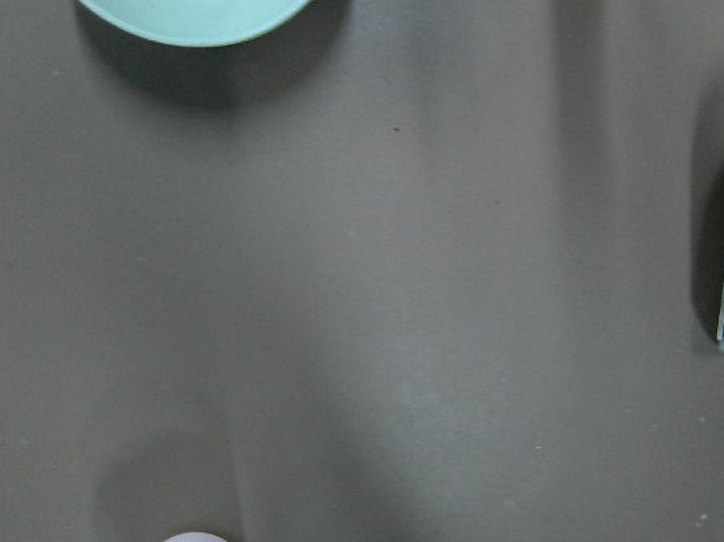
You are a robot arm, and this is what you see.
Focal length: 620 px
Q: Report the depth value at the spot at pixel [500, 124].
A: I'd estimate 0.318 m.
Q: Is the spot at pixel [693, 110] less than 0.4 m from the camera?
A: Yes
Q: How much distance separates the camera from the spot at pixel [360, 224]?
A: Maybe 0.325 m.
